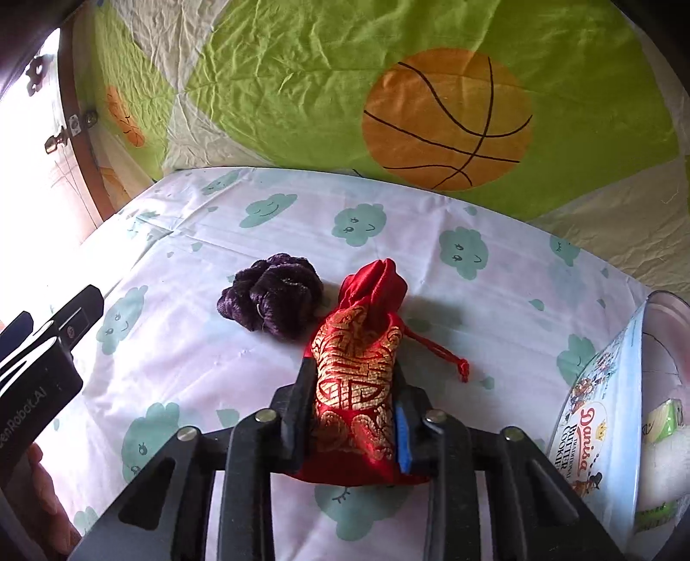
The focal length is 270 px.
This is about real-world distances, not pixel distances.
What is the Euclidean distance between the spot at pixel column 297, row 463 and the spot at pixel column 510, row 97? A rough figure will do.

Somewhere around 10 in.

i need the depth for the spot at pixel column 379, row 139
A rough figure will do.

I'd say 8 in.

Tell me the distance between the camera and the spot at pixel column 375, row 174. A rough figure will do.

About 10 in from the camera.

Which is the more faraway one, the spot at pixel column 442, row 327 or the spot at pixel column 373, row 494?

The spot at pixel column 442, row 327 is deeper.

